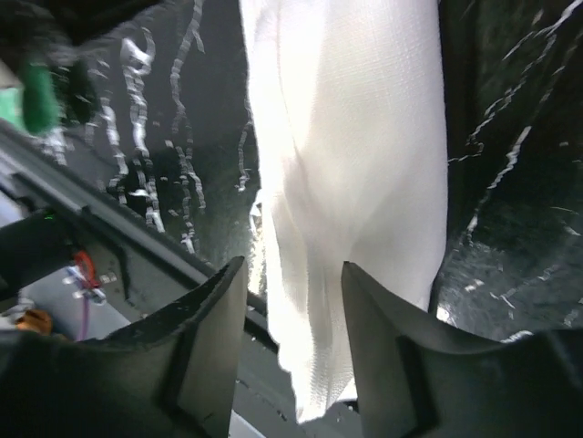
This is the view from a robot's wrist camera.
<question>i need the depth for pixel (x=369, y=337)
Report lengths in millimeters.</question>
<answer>Depth: 100 millimeters.</answer>
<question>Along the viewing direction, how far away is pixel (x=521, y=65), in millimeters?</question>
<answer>Maybe 113 millimeters.</answer>
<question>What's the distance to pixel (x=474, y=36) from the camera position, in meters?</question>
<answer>About 0.116 meters from the camera.</answer>
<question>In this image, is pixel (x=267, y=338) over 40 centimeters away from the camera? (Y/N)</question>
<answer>N</answer>
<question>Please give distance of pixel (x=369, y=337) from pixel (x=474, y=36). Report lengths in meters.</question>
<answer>Around 0.102 meters, point to point.</answer>
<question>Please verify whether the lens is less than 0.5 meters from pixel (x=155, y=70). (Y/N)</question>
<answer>Y</answer>
